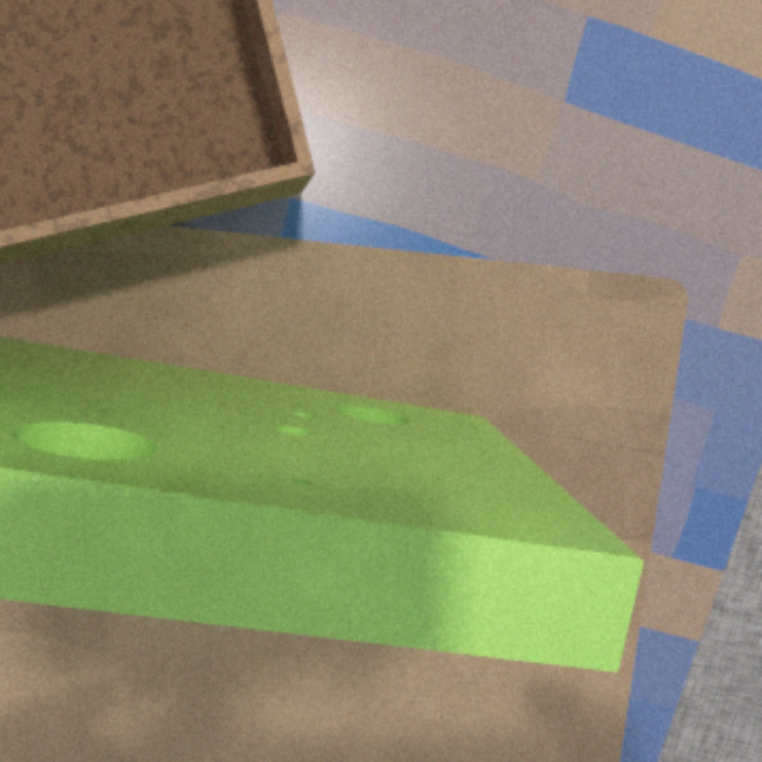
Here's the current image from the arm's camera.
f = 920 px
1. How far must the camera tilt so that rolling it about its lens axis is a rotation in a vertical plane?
Roughly 79°
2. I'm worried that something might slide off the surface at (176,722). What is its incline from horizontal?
Roughly 0°
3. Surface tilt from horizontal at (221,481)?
Roughly 90°
